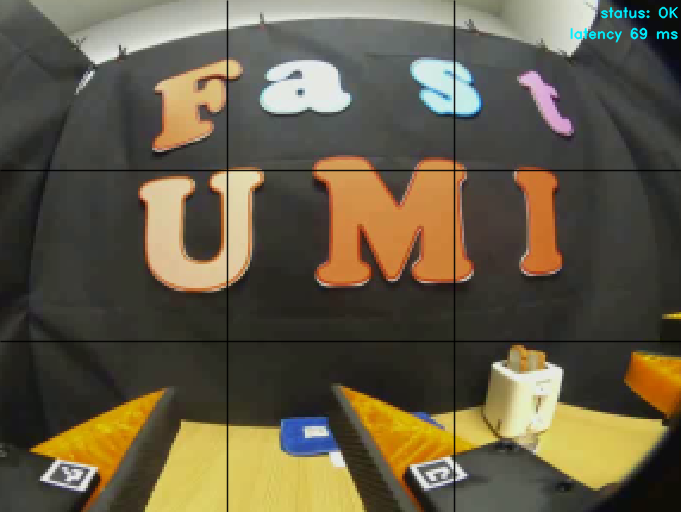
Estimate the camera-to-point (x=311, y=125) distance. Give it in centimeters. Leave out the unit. 74.1
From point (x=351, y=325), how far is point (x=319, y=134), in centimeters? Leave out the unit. 51.8
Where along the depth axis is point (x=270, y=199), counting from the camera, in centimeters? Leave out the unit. 70.4
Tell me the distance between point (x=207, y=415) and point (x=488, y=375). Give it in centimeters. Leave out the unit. 70.8
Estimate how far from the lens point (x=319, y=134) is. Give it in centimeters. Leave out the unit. 73.8
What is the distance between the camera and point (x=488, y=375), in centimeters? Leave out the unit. 69.7
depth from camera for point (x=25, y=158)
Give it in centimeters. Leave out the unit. 45.7
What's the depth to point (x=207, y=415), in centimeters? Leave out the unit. 63.7
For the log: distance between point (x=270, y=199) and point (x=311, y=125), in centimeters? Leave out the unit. 25.0
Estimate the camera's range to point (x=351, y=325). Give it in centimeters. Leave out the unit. 68.6
